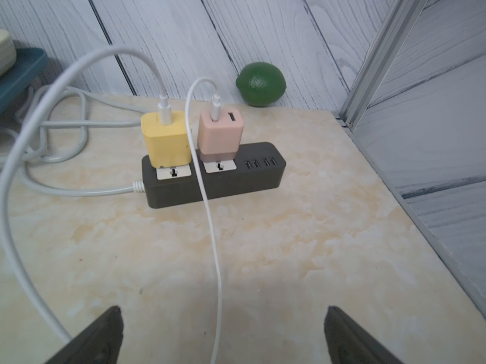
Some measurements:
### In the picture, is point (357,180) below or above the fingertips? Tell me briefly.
Point (357,180) appears above the fingertips in the picture.

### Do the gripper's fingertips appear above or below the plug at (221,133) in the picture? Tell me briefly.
In the picture, the gripper's fingertips are below the plug at (221,133).

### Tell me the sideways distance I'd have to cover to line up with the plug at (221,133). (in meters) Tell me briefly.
Approximately 0.010 m to the left.

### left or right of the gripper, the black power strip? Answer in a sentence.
That's right.

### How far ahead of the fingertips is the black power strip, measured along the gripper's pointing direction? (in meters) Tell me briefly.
Estimated 0.148 m.

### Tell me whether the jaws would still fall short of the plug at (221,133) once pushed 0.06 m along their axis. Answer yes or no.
yes

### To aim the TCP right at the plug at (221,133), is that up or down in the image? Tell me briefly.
Up, in the image.

